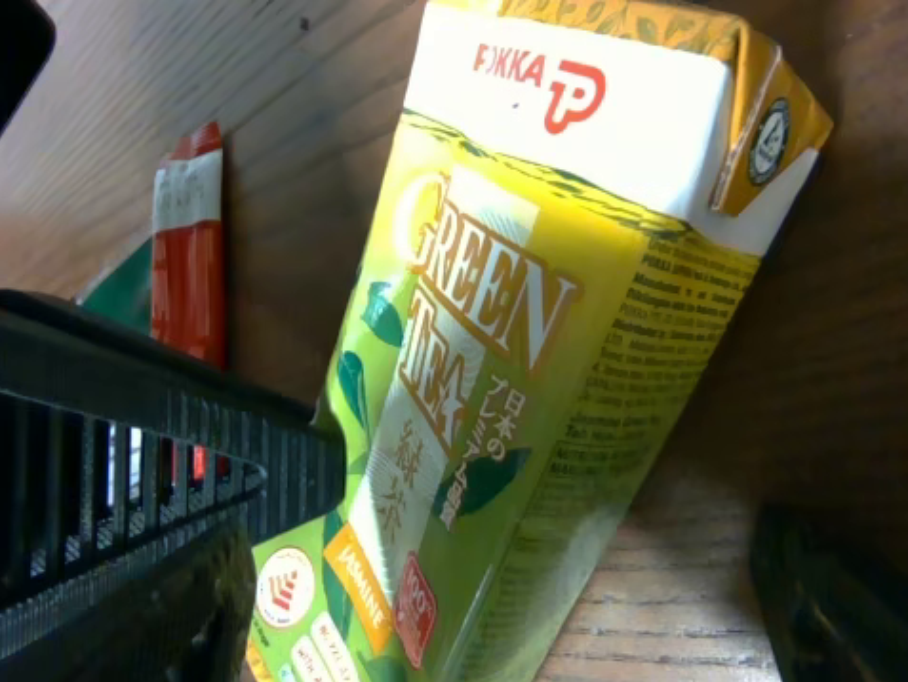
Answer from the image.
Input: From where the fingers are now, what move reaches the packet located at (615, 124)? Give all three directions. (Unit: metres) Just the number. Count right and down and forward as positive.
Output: [+0.015, -0.064, +0.006]
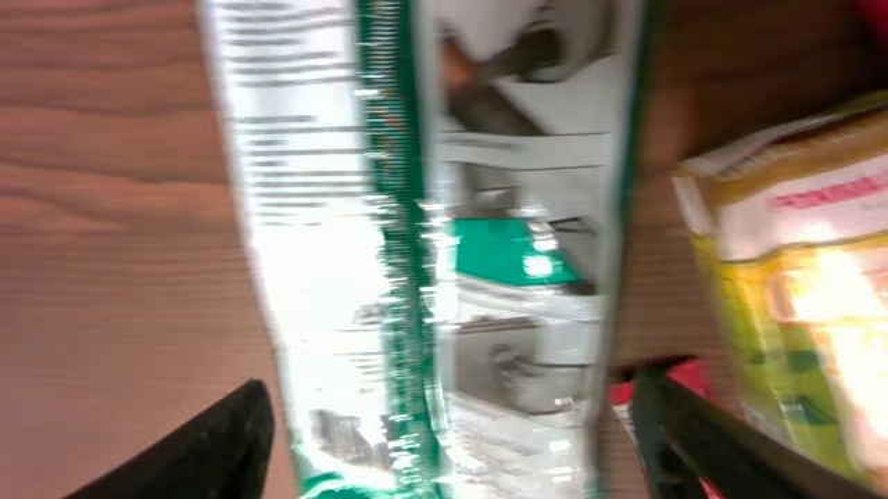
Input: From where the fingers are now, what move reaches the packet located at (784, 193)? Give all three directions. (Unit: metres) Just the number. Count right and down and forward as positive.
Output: [+0.083, -0.038, +0.032]
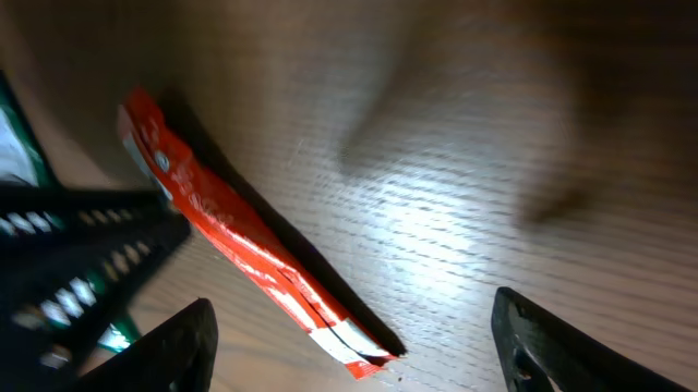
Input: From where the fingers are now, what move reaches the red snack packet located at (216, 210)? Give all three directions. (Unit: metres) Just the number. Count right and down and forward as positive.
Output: [-0.049, -0.009, +0.048]
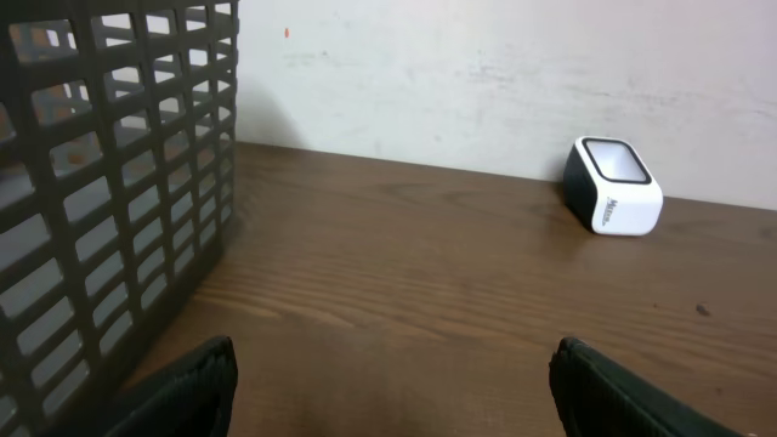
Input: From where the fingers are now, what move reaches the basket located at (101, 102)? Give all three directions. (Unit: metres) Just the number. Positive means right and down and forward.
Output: [-0.129, -0.042, +0.108]
